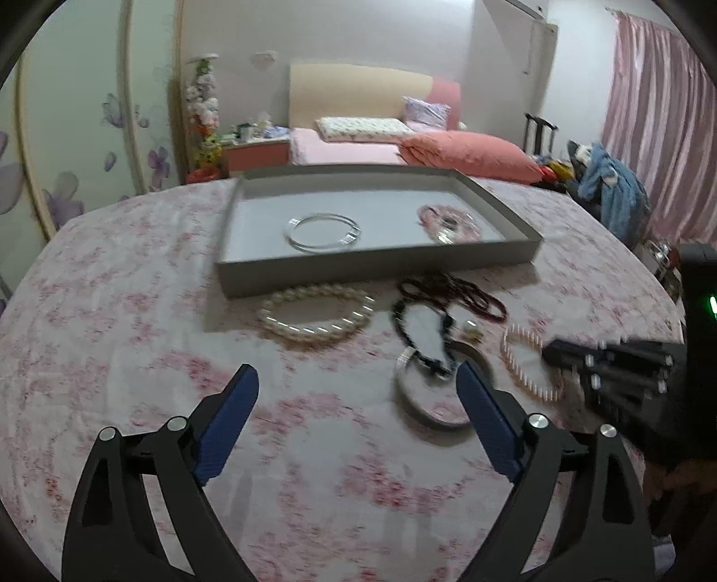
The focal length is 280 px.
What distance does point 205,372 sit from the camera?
15.4 centimetres

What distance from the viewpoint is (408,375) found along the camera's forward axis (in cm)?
16.9

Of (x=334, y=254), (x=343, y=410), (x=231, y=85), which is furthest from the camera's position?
(x=231, y=85)

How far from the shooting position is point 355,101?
5.977 ft

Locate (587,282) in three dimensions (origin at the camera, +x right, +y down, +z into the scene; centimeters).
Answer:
(30.0, -1.2, 26.9)

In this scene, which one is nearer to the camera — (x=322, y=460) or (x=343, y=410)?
(x=322, y=460)

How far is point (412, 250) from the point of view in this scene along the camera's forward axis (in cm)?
21.5

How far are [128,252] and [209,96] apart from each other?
1.934 meters

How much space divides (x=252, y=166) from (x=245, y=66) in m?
0.864

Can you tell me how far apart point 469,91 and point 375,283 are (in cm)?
277.9

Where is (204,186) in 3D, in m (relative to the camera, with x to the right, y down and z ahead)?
(-0.242, -0.166, 0.367)

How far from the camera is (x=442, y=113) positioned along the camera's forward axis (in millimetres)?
1959

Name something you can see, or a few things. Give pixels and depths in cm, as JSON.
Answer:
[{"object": "white cloth", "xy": [135, 314], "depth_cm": 17.8}]

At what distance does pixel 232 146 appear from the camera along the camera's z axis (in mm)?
1603

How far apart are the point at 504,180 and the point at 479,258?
1314 millimetres

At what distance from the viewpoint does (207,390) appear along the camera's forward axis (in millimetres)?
145

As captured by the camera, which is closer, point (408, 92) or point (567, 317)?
point (567, 317)

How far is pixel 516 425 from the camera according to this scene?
0.067 m
